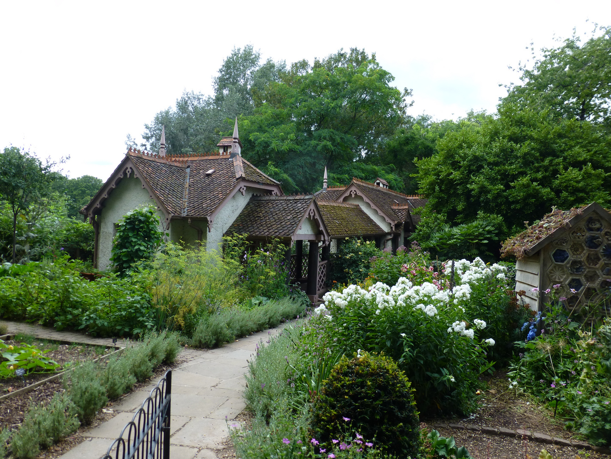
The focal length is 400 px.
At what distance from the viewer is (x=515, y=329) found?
21.8 feet

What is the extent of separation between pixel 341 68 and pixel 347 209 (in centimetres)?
1639

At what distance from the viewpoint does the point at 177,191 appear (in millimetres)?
14312

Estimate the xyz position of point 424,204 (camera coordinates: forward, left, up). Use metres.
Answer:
(26.91, -8.06, 1.69)

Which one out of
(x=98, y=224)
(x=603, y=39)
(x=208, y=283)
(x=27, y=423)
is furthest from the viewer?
(x=603, y=39)

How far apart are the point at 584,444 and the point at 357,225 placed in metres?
15.7

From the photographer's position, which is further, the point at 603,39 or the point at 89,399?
the point at 603,39

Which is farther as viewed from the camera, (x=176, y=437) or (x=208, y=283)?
(x=208, y=283)

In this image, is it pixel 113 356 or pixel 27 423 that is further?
pixel 113 356

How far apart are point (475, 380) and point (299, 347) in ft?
7.29

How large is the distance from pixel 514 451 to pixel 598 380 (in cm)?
139

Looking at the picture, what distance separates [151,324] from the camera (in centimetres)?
715

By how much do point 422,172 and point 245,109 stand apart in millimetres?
24054

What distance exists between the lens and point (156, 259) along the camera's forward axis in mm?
8828

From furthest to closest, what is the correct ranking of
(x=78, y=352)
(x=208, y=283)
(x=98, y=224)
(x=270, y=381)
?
(x=98, y=224) → (x=208, y=283) → (x=78, y=352) → (x=270, y=381)

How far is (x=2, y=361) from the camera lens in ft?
16.8

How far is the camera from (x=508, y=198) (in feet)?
48.2

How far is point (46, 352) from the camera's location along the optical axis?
5.67m

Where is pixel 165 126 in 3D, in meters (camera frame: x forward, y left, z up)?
(36.38, 12.85, 9.49)

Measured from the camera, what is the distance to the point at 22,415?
4.06 m

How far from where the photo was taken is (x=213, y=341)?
24.6 feet

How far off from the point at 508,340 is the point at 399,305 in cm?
325

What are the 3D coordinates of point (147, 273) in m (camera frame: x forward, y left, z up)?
(8.22, 3.29, -0.92)
